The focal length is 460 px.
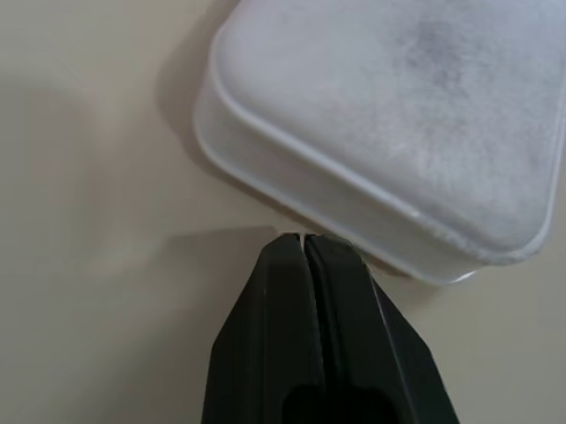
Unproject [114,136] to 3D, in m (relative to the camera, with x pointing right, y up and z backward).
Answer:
(-0.037, 0.016, -0.099)

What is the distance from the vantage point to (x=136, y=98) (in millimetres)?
103

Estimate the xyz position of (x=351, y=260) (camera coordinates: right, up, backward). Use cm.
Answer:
(1.1, -0.8, -7.5)

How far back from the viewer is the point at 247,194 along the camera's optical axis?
0.105 meters

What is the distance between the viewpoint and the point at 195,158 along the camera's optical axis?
10.3 cm

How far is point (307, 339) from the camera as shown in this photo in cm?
6.2

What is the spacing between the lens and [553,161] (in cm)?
9.7

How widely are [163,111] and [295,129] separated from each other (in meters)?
0.037

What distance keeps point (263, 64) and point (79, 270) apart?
0.053 metres

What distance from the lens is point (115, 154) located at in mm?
98

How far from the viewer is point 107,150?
0.319 feet

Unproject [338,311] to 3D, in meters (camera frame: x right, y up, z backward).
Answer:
(0.008, -0.014, -0.066)

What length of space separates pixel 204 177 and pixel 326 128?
0.108 ft

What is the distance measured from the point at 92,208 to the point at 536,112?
0.096 meters

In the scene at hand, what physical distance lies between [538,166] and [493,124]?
0.49 inches

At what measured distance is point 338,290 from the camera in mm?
69

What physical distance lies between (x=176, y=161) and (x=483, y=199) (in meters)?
0.064

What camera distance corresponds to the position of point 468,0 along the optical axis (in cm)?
10.5
